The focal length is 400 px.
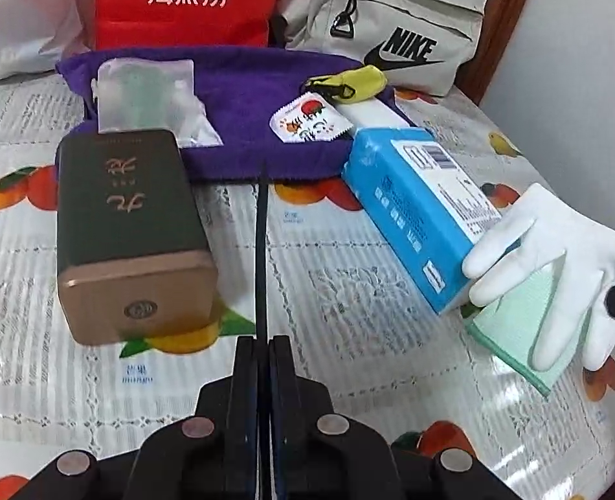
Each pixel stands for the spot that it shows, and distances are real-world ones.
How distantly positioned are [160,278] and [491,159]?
492 mm

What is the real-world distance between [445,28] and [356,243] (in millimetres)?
442

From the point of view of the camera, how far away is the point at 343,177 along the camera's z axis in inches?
14.15

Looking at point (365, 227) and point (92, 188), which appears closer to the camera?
point (92, 188)

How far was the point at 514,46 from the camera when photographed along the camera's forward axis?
67.1cm

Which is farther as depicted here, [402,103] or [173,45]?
[402,103]

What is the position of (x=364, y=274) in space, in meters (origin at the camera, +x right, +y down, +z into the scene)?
(0.043, 0.018, 0.299)

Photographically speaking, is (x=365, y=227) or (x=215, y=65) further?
(x=215, y=65)

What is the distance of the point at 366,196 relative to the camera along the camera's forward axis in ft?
1.106

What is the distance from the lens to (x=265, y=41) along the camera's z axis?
47.6 cm

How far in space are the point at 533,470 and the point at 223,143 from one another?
35.6cm

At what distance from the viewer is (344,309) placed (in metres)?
0.271

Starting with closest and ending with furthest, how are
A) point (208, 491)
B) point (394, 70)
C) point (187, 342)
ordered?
1. point (208, 491)
2. point (187, 342)
3. point (394, 70)

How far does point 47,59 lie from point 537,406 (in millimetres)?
591

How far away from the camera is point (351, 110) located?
38.9 cm

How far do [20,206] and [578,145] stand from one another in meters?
0.812

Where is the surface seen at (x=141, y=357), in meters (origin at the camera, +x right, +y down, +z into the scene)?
(-0.092, 0.061, 0.204)

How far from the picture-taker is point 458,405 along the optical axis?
0.244 m

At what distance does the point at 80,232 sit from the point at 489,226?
277 mm

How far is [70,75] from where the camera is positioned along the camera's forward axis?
318mm

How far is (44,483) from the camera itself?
0.053m

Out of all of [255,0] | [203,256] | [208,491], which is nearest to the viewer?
[208,491]

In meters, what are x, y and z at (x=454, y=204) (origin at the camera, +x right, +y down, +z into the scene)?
(0.113, -0.034, 0.289)
